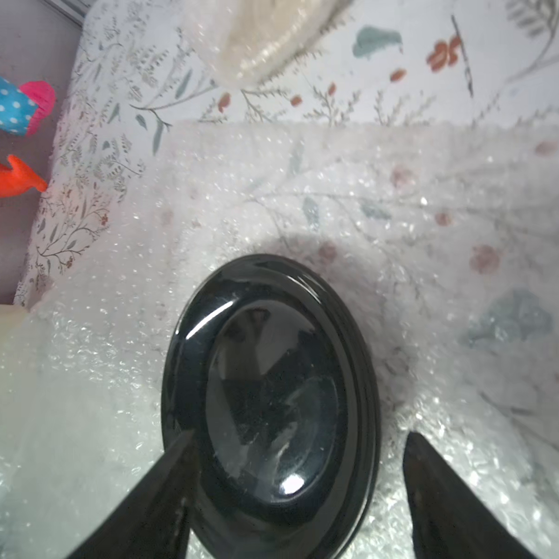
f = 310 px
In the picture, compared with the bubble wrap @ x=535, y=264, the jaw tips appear lower.
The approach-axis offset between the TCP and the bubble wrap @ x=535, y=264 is 2.0 inches.
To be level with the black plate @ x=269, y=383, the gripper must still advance 2.7 inches.
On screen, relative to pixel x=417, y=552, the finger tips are higher.
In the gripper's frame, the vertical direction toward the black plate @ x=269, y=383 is down.
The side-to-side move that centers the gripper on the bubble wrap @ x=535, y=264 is 3.6 inches right.
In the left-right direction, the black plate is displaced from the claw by 0.8 inches left.
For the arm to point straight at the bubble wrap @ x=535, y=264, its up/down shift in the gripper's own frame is 1.4 inches up.
